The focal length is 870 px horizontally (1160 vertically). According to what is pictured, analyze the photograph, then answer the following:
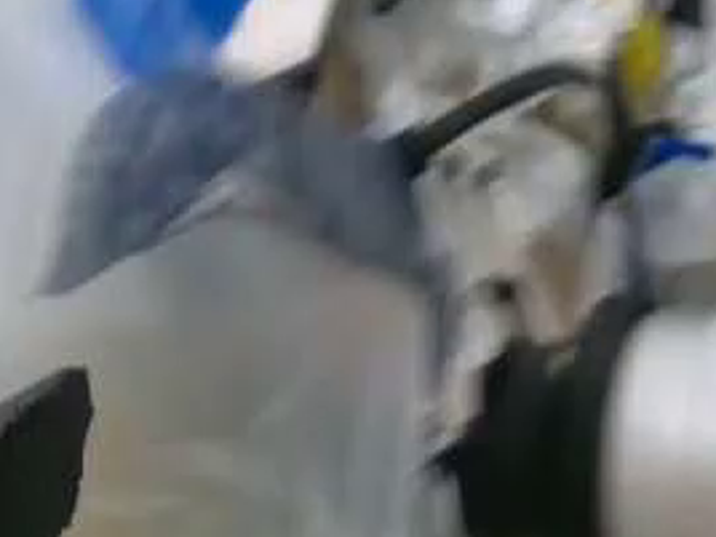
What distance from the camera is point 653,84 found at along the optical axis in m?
1.07

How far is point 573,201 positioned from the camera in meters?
1.00

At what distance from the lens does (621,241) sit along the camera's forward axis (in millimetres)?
886

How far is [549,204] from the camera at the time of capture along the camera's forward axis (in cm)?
98.4

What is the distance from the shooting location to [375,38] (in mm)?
962
